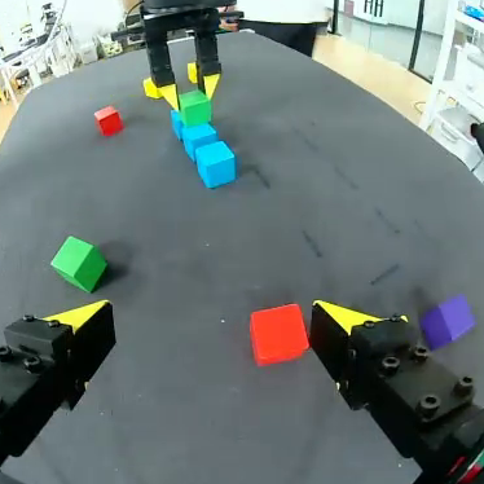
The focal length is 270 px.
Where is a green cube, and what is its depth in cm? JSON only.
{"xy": [79, 263], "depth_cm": 18.5}
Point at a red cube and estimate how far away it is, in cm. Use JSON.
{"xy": [278, 329], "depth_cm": 14.7}
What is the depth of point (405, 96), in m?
1.97
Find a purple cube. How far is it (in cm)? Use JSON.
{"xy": [441, 331], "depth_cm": 13.5}
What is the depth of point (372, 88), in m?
2.04
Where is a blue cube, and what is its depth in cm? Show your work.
Position in the image: (215, 159)
Edge pixels: (210, 144), (223, 184)
Apparent size = √((223 - 210)² + (184 - 144)²) = 42 px
Real size ≈ 4.2 cm
Distance from the camera = focal length · real size / apparent size = 270 · 4.2 / 42 = 27.0 cm
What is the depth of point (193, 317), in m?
0.18
